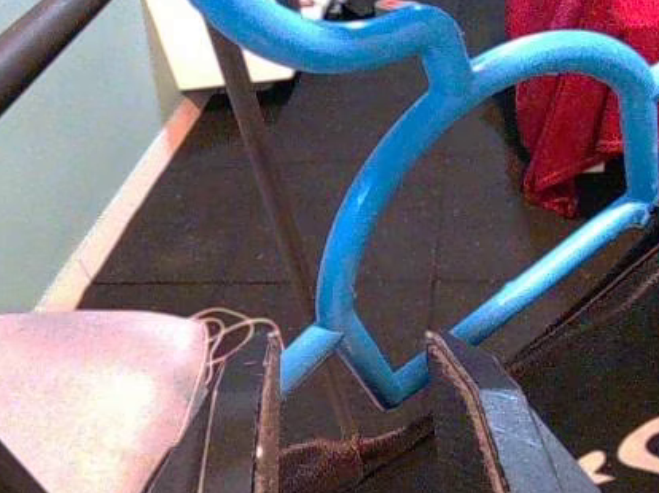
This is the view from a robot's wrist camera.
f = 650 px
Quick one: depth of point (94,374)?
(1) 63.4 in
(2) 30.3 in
(2)

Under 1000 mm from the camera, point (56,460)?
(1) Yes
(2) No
(1)

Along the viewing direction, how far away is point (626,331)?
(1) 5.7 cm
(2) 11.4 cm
(2)

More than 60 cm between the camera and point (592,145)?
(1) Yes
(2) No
(1)

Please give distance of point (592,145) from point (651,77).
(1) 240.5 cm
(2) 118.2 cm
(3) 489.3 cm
(2)

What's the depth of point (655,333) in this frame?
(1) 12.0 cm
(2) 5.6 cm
(1)

